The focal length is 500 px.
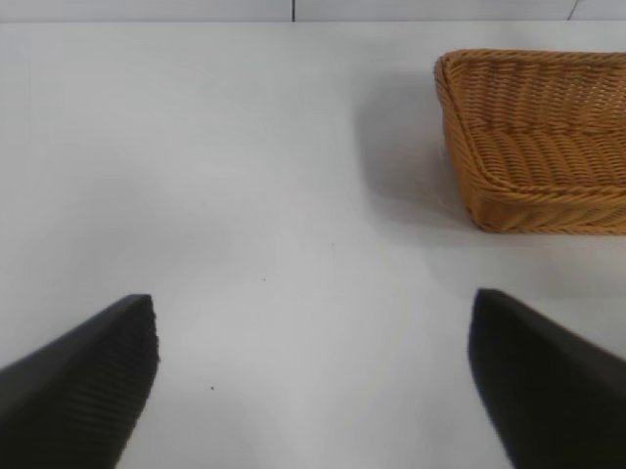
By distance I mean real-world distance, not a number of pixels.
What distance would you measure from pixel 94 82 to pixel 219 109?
14.8 centimetres

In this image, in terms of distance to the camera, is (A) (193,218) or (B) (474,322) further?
(A) (193,218)

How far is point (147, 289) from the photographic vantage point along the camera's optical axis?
407mm

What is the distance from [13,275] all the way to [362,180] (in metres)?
0.313

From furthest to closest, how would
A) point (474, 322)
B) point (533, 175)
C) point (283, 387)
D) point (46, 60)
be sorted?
point (46, 60) → point (533, 175) → point (283, 387) → point (474, 322)

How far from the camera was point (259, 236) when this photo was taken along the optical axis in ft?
1.469

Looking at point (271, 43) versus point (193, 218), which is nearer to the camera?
point (193, 218)

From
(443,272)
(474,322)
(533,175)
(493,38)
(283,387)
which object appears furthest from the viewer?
(493,38)

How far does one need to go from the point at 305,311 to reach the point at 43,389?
33.0 centimetres

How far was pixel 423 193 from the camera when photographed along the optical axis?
491 millimetres

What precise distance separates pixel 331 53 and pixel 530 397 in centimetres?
58.6

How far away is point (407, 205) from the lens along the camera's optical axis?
48.0 cm

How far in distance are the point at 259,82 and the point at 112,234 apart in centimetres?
25.1

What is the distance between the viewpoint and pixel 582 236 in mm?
467

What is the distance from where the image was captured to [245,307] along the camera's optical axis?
40.1 centimetres

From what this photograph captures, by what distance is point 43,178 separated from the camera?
47.8 centimetres

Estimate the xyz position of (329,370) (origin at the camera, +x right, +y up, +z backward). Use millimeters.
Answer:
(7, -109, -370)

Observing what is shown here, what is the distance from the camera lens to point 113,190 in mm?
473

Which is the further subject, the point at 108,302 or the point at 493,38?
the point at 493,38

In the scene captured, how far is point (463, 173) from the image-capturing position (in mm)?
418

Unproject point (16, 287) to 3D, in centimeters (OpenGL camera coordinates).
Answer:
(-24.0, -5.3, -40.3)

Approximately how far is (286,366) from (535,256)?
0.242m

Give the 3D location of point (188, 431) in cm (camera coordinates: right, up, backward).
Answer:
(-8.7, -14.0, -33.8)
